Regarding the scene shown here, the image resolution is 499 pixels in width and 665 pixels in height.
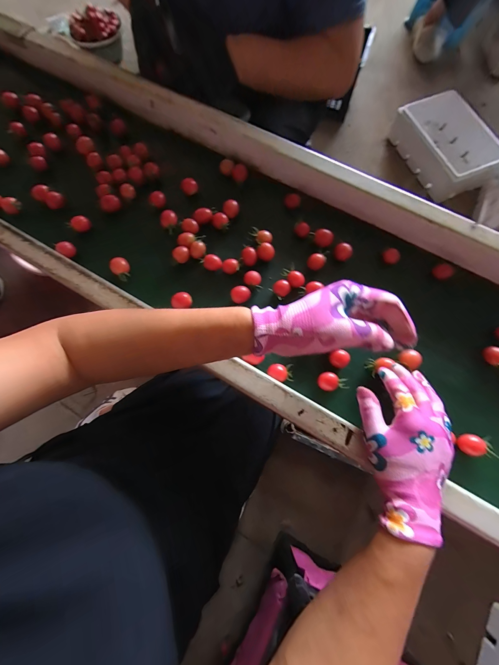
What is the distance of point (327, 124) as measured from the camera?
1.219 m

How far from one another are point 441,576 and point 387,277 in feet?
3.291

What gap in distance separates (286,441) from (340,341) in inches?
30.01

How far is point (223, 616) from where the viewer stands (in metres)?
0.713

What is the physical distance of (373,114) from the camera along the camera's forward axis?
110.0cm

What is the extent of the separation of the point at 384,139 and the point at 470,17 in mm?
747

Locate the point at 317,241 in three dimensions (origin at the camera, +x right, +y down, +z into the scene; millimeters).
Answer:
(107, -144, 419)

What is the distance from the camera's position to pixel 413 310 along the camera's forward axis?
0.424m

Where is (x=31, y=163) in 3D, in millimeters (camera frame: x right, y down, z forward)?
(-392, -305, 477)

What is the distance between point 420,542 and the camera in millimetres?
235

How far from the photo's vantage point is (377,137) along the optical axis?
111.5cm

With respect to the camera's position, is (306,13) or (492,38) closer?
(306,13)

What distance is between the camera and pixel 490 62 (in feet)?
4.138

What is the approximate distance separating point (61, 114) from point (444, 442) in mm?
814

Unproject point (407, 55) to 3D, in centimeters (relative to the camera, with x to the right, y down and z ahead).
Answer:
(78.7, -137.6, 131.7)

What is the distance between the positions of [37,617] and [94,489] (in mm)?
84

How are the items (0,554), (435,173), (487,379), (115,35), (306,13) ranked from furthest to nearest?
(115,35), (435,173), (306,13), (487,379), (0,554)

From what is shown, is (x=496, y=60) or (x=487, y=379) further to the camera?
(x=496, y=60)

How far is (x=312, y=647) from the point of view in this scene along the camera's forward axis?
0.789 ft

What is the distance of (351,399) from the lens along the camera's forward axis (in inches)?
14.65

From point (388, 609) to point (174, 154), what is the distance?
646 mm

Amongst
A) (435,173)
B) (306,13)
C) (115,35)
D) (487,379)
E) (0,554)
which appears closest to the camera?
(0,554)

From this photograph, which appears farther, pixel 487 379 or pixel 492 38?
pixel 492 38
